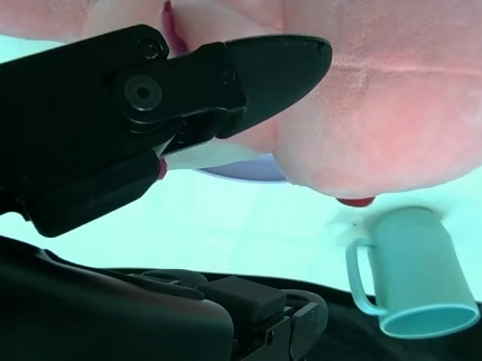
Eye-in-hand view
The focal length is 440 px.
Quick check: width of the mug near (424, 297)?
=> 92 millimeters
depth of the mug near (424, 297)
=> I'd estimate 337 millimeters.
